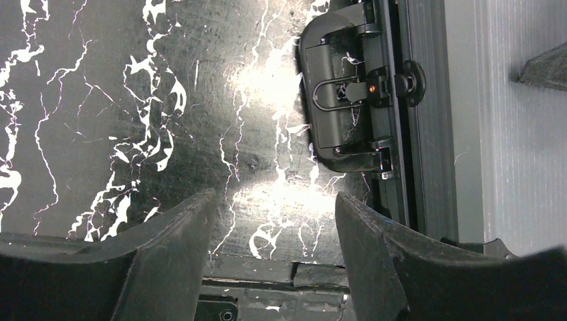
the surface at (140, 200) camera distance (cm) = 25.0
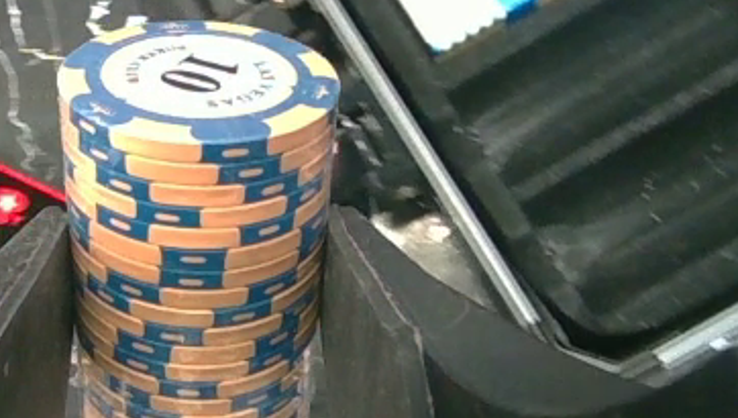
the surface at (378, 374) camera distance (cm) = 10.5
